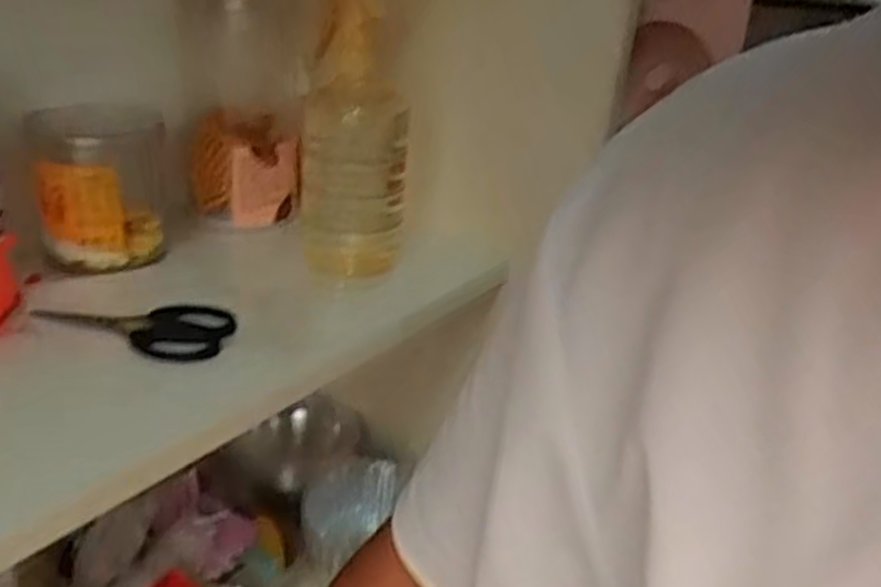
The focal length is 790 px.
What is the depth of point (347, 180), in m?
0.499
